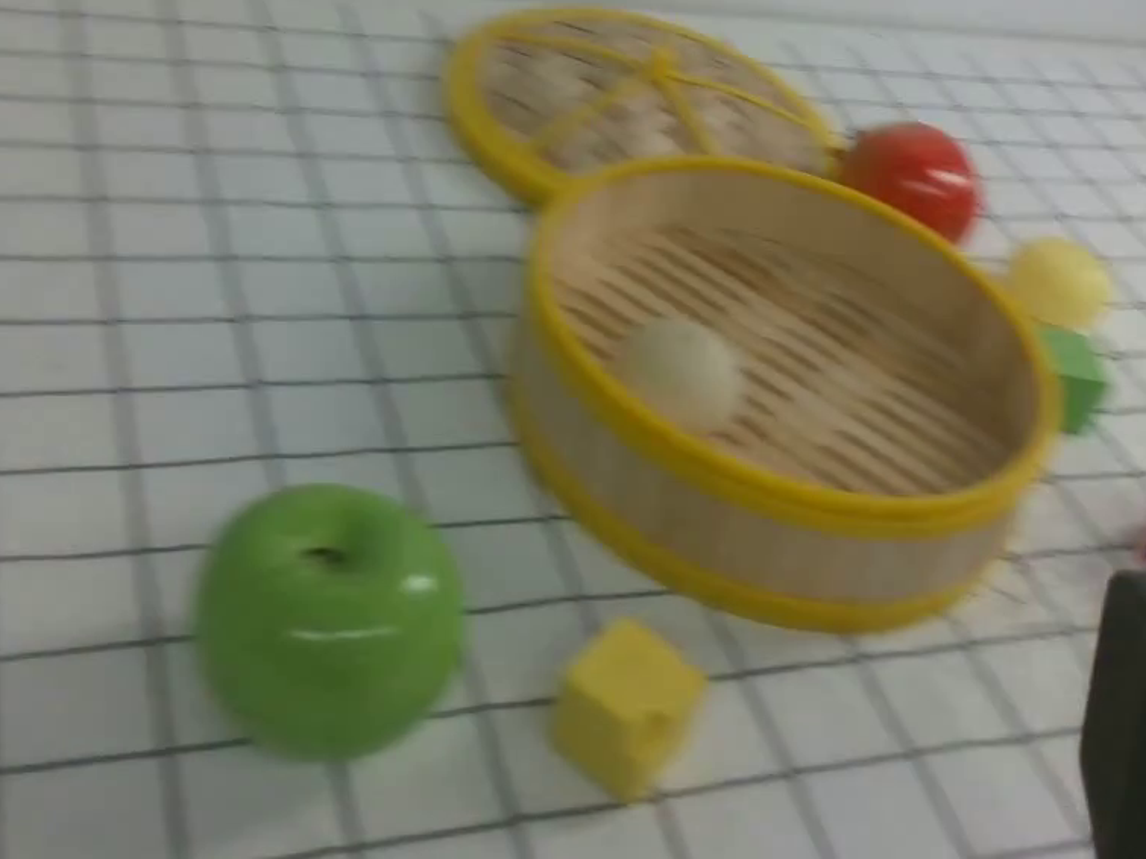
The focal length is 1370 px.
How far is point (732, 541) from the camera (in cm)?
48.0
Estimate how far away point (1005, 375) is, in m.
0.587
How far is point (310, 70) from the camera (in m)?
0.719
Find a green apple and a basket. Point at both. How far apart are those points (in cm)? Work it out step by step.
Green apple: pixel (330, 588), depth ≈ 38.1 cm
Basket: pixel (815, 515), depth ≈ 46.8 cm
Offset across the image ≈ 14.5 cm
Depth offset = 46.8 - 38.1 = 8.7 cm
Total distance = √(offset across the image² + depth offset²) = √(14.5² + 8.7²) = 16.9 cm
